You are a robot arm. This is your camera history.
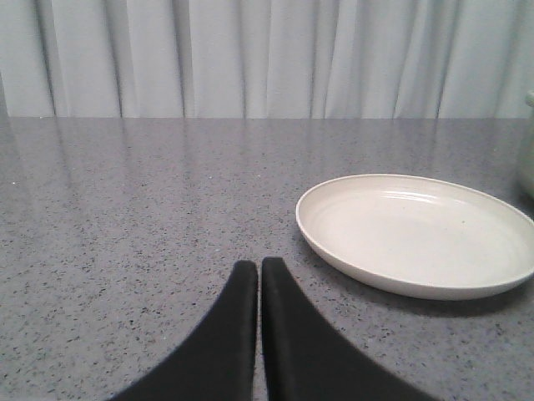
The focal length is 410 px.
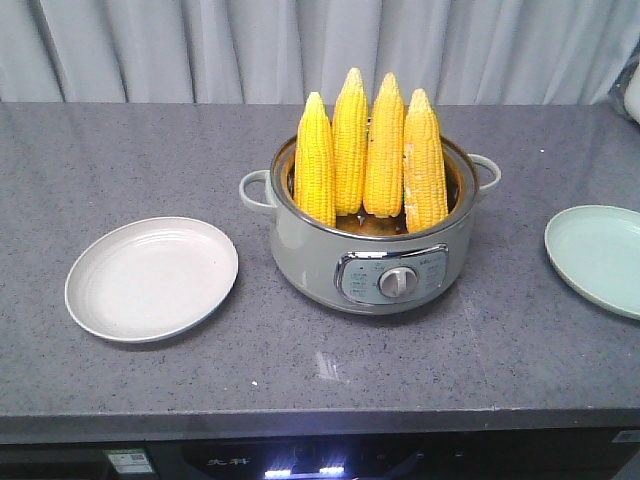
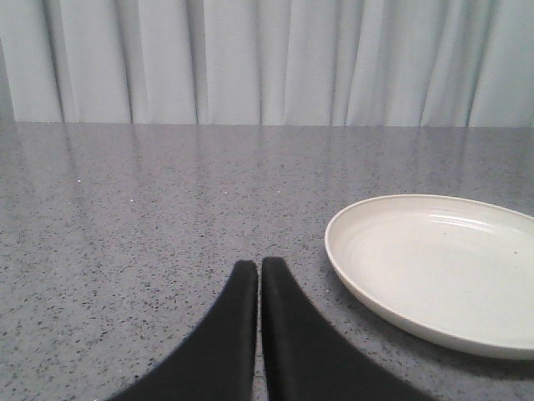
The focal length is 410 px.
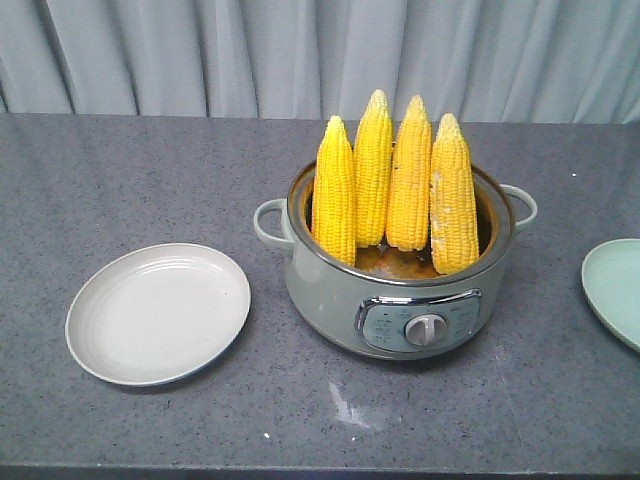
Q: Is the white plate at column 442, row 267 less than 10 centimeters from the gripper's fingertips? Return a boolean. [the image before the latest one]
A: false
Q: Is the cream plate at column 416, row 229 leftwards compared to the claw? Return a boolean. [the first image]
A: false
